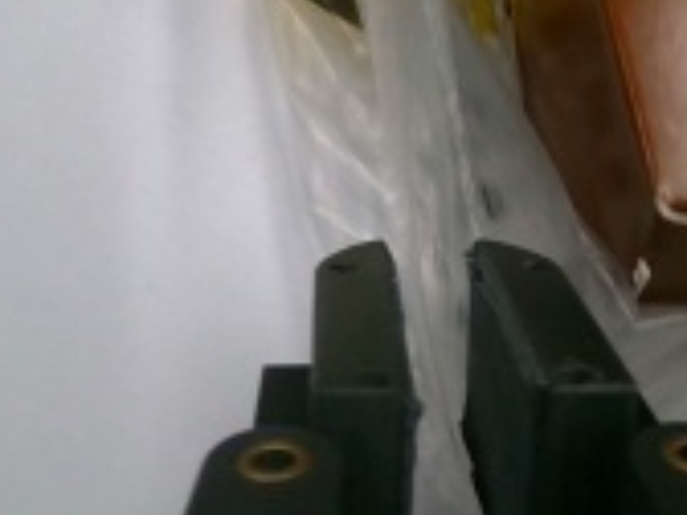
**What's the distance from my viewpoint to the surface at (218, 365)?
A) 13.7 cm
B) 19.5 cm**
A

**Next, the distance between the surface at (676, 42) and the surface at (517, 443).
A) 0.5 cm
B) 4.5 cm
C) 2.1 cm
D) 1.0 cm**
B

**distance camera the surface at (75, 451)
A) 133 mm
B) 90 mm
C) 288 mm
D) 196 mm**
A

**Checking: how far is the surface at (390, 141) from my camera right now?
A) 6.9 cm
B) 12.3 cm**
B

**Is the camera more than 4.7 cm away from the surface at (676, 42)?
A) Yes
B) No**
A

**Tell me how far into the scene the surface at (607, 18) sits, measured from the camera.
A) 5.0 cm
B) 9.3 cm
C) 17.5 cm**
B

